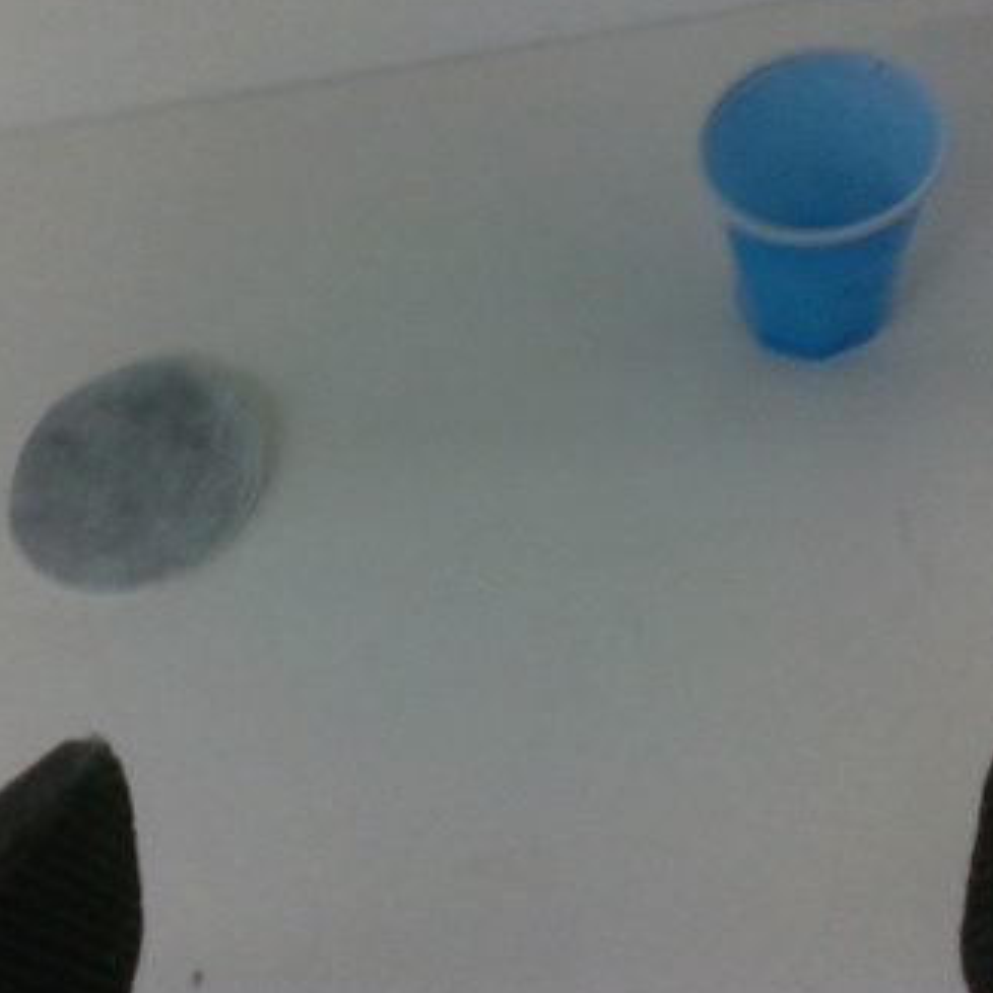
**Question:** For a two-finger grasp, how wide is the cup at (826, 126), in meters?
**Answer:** 0.060 meters

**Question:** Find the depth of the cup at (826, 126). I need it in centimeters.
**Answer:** 41.8 centimeters

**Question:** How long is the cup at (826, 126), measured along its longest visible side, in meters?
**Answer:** 0.088 meters

